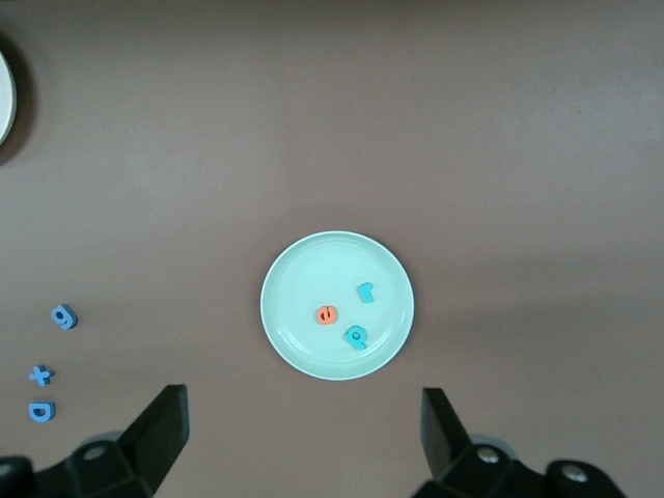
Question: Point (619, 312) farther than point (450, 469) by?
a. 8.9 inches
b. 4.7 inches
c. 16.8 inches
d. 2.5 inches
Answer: c

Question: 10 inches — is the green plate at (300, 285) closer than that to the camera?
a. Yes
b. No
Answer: b

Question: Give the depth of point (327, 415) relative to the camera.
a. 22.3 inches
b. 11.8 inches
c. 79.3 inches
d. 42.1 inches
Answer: a

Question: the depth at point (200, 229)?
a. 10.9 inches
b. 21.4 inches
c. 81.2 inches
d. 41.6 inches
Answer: b

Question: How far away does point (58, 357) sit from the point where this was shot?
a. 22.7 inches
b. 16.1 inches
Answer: a

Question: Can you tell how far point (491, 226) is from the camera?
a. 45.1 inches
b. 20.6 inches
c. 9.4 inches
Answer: b

